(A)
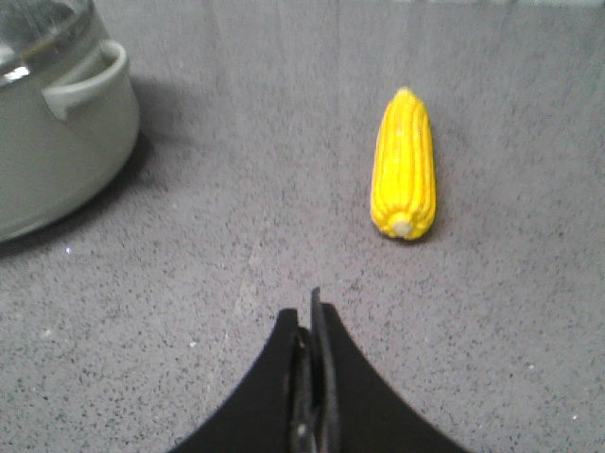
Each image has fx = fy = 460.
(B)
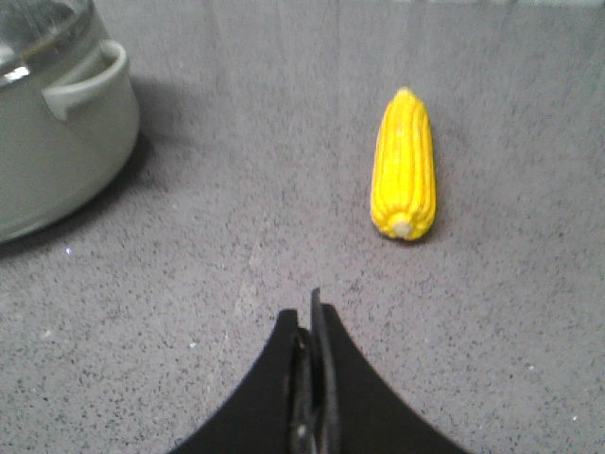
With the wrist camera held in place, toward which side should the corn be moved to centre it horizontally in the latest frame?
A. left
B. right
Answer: A.
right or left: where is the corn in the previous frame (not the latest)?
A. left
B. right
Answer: B.
